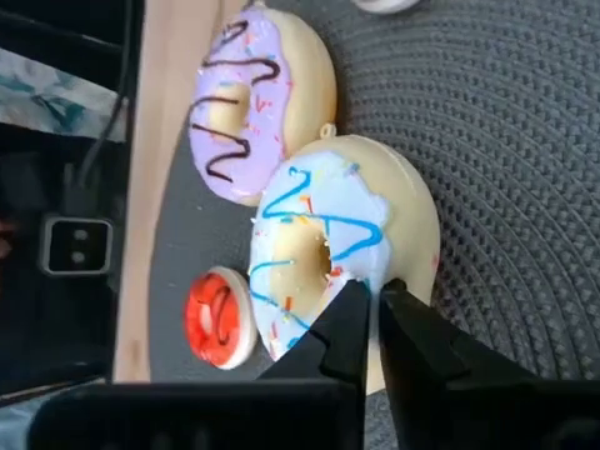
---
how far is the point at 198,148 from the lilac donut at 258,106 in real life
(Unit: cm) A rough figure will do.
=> 4 centimetres
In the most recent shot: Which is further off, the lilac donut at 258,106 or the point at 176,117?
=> the point at 176,117
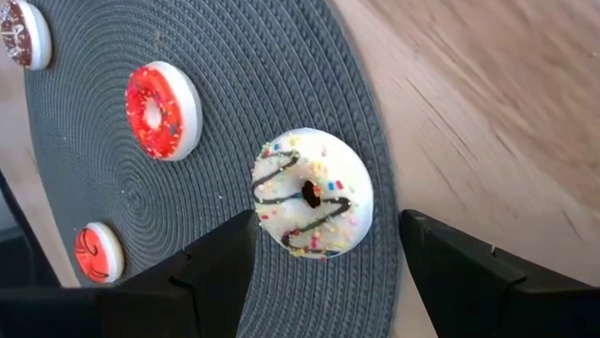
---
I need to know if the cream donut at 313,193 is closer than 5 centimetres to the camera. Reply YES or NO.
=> NO
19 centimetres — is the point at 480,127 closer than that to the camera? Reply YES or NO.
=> YES
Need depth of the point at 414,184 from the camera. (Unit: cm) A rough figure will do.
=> 10 centimetres
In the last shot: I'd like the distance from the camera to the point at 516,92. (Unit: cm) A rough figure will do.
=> 8 centimetres
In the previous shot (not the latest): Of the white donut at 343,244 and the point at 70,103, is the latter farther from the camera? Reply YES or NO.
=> YES
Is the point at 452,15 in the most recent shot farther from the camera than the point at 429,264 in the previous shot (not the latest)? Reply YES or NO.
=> NO
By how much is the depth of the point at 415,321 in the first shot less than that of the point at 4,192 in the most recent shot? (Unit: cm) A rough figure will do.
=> 34 centimetres
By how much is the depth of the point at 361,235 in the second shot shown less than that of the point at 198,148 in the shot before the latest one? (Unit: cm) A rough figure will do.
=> 8 centimetres
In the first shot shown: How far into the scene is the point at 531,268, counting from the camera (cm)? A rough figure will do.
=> 11 centimetres
